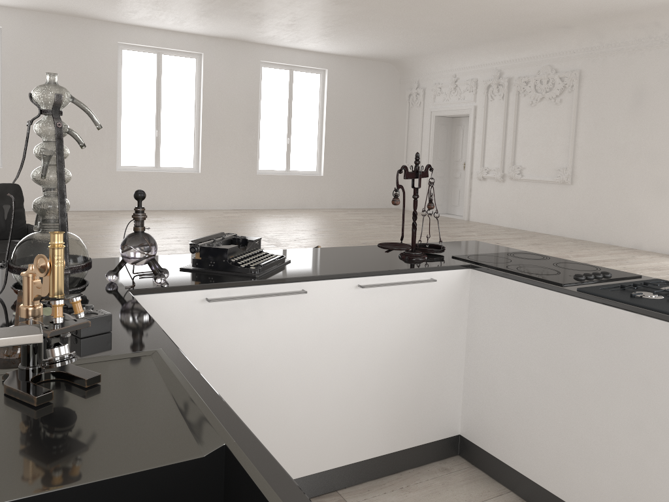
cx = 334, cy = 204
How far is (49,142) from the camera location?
5.47 feet

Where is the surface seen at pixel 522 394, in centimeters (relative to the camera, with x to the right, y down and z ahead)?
(75, 76, 231)

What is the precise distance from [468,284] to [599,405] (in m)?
0.73

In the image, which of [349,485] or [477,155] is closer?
[349,485]

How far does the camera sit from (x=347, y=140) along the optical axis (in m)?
14.7

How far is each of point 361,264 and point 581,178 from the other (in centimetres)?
932

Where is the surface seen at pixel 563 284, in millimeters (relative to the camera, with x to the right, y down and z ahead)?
(867, 300, 2186)

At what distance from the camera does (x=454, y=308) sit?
254cm

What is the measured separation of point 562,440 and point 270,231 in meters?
8.02

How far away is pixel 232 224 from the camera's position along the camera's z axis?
10574 millimetres

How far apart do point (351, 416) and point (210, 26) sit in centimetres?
1064

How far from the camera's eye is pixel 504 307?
239 cm

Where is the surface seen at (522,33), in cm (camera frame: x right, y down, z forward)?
(359, -327, 1104)

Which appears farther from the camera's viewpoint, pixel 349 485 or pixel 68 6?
pixel 68 6

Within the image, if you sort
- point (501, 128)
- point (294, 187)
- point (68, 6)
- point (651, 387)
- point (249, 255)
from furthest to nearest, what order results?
point (294, 187)
point (501, 128)
point (68, 6)
point (249, 255)
point (651, 387)

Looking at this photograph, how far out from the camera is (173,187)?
1262 centimetres

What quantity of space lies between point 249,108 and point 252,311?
11688mm

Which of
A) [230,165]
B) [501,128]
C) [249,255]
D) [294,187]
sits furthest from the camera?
[294,187]

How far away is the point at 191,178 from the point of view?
42.0 feet

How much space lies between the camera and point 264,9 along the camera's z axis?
10059mm

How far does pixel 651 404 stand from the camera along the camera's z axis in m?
1.85

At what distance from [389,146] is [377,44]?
339cm

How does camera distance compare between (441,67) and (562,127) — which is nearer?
(562,127)
